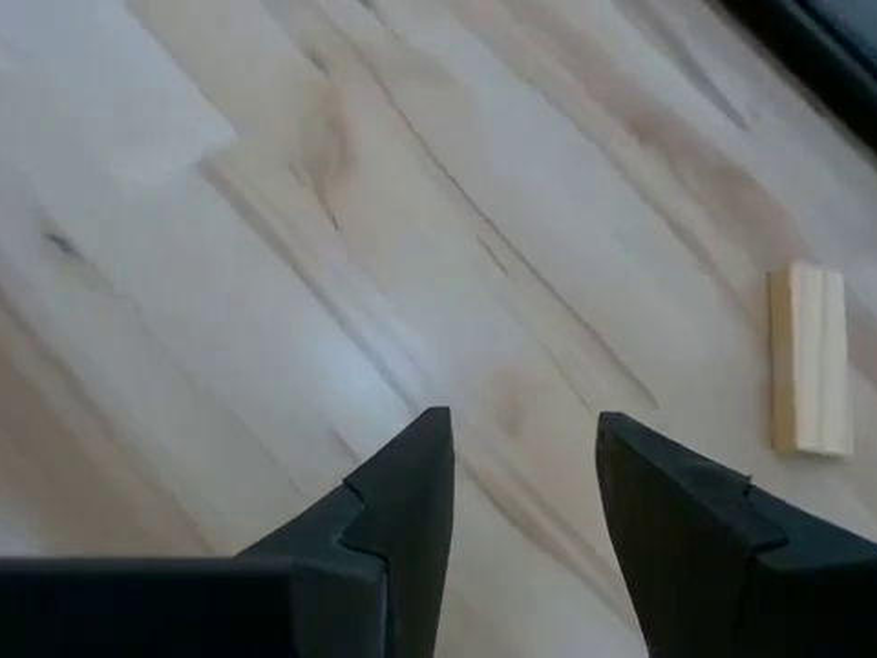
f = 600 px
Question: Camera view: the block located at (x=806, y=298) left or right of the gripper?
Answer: right

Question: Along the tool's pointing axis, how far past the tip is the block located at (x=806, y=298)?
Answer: approximately 137 millimetres

